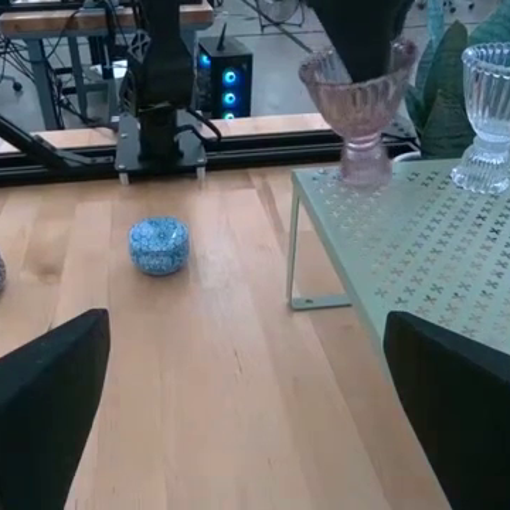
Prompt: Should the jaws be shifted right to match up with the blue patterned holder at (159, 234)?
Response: no

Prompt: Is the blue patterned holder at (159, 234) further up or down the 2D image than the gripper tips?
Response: up

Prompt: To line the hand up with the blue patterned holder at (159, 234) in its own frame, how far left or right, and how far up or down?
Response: left: 6.1 cm, down: 8.9 cm

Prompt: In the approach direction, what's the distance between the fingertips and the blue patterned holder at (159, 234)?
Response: 34.5 cm

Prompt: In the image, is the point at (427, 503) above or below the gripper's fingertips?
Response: below

